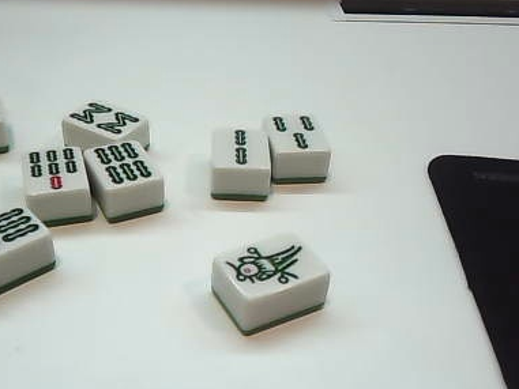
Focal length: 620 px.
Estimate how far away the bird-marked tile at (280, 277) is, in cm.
26.9
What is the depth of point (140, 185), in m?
0.319
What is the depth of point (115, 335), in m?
0.265
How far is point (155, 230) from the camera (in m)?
0.321
